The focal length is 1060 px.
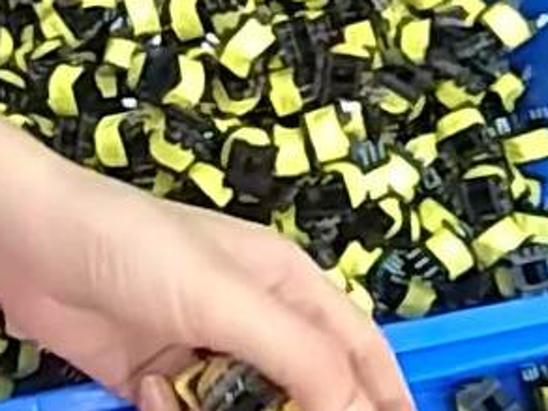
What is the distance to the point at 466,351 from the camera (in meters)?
0.421

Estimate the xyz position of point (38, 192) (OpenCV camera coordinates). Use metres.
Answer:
(-0.069, -0.004, 0.305)

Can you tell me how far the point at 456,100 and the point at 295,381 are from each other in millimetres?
189

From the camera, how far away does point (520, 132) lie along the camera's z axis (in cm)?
47.4

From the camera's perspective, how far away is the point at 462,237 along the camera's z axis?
441mm

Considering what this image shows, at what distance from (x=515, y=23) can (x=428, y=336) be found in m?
0.145

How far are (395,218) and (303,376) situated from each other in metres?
0.143

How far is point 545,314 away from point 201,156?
135 millimetres

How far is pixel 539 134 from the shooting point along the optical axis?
471 millimetres

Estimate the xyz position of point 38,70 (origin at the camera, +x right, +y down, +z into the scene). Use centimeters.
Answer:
(-9.2, -5.3, 40.9)

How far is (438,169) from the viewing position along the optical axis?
0.446 meters

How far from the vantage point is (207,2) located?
407 mm

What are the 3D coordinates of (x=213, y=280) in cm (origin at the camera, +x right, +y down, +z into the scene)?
(-1.7, 2.0, 29.4)

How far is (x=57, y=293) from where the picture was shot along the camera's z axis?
309 mm

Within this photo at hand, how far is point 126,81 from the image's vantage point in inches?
16.25

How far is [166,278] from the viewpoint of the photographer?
0.972ft
